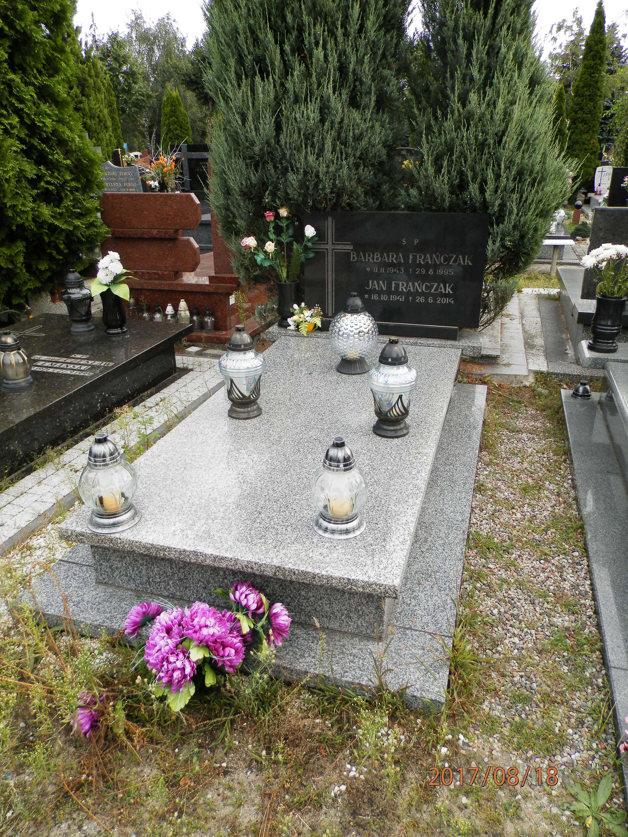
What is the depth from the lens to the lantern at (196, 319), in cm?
431.2
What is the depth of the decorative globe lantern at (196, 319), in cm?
431.2
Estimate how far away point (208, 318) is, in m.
4.253
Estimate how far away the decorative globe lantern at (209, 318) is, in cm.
429.8
